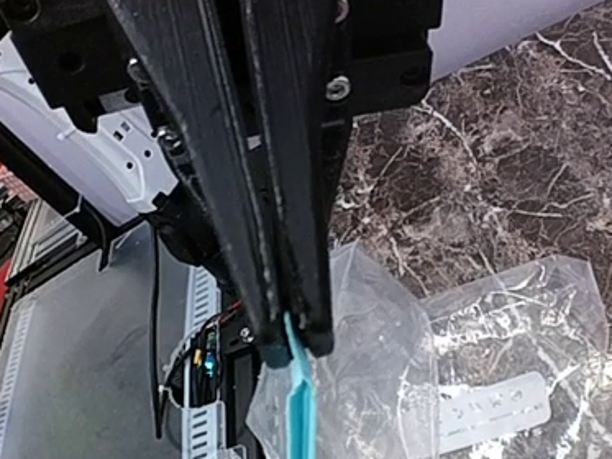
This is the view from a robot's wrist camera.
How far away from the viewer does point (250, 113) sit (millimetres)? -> 89 millimetres.
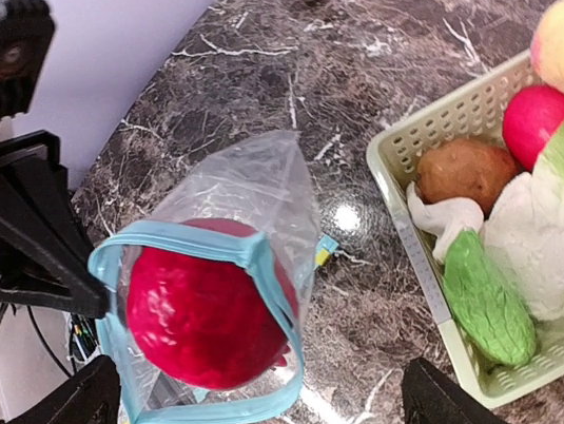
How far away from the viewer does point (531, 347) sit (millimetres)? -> 199 millimetres.
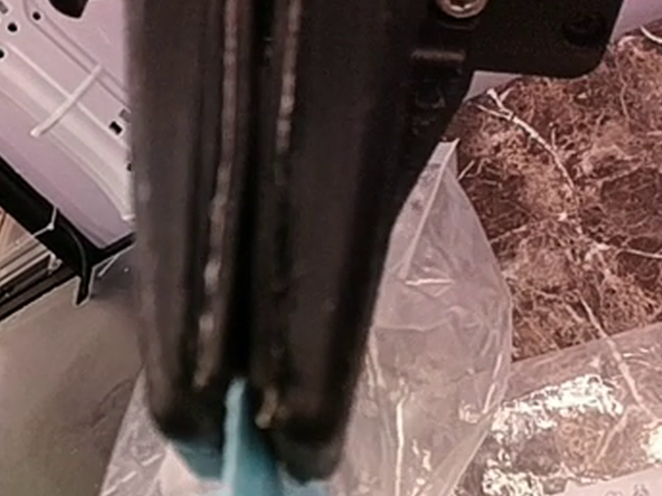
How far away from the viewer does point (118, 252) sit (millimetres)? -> 725 millimetres.
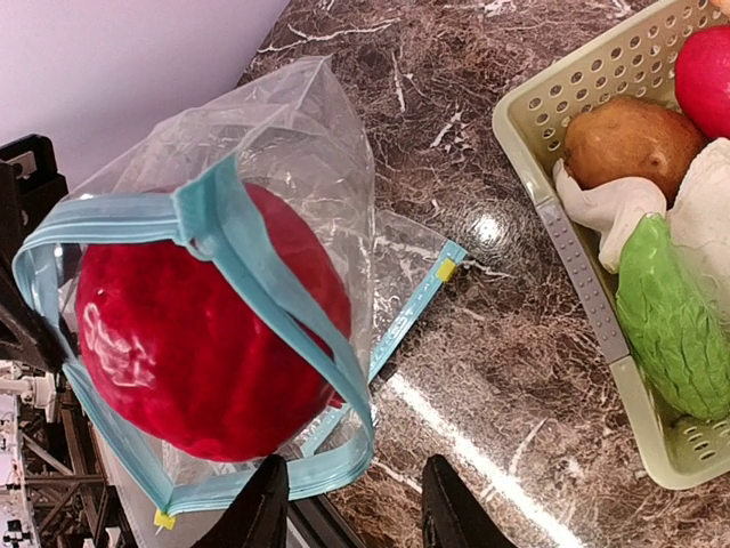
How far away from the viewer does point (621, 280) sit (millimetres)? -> 127 millimetres.
